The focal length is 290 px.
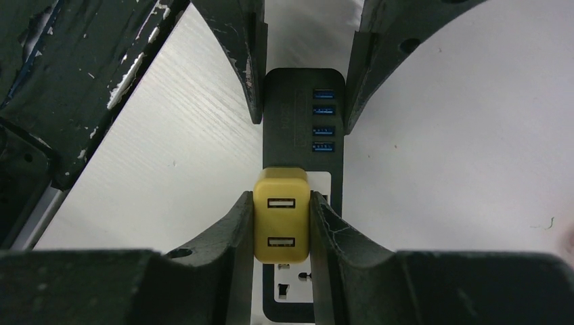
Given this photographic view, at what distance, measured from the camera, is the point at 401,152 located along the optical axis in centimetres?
21.2

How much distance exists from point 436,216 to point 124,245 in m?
0.245

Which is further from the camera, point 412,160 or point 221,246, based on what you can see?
point 412,160

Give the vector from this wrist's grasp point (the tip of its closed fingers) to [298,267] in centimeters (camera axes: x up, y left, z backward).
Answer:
(-4.5, -1.0, -2.4)

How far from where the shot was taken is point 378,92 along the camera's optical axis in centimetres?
20.3

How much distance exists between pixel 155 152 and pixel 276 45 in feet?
0.381

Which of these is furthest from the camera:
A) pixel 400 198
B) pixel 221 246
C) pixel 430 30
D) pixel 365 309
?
pixel 400 198

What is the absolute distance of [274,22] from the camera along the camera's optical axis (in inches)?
7.68

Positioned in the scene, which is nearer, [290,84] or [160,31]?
[290,84]

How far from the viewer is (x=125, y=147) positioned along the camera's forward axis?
0.705ft

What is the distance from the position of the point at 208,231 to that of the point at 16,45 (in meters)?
0.211

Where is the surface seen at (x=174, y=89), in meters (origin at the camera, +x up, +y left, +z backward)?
(0.053, 0.078, -0.205)

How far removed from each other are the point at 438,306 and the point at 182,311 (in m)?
0.037

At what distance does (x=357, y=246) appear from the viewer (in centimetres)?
7.8

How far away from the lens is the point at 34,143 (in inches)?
8.27

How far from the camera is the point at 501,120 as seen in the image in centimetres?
20.6

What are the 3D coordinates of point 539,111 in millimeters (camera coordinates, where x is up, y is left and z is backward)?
(37, -179, -204)

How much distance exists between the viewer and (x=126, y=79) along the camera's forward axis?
20.4 centimetres

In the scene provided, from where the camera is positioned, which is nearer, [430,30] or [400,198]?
[430,30]

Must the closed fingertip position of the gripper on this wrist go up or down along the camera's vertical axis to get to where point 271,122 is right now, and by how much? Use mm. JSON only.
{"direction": "up", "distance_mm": 41}

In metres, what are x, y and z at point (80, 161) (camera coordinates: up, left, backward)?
(0.002, 0.153, -0.217)

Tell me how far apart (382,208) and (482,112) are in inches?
3.83

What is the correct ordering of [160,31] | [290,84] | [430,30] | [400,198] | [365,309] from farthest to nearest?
[400,198]
[160,31]
[290,84]
[430,30]
[365,309]

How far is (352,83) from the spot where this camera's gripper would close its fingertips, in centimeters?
7.0

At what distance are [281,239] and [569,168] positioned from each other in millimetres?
227

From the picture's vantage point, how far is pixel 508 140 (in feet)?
0.686

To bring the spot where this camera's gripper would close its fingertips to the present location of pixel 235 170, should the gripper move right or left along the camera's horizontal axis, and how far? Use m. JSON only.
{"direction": "left", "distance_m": 0.035}
